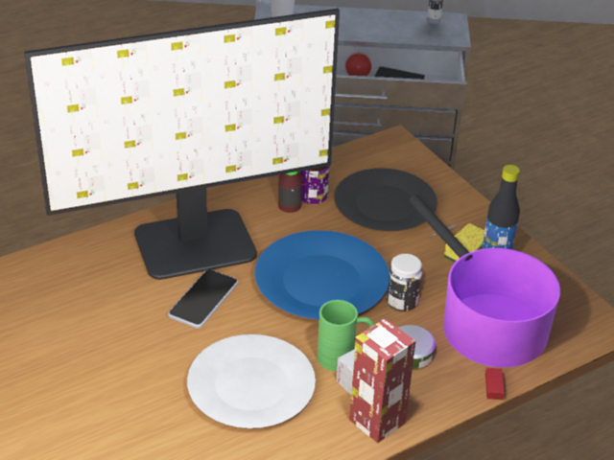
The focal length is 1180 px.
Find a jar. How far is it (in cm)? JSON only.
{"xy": [404, 283], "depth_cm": 217.3}
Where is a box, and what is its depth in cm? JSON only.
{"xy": [381, 379], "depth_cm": 188.1}
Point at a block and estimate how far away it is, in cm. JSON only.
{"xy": [494, 383], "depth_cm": 206.3}
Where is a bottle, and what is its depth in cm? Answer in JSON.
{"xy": [290, 192], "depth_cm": 241.2}
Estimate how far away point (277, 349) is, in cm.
212.0
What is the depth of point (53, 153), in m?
2.11
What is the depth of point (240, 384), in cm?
206.0
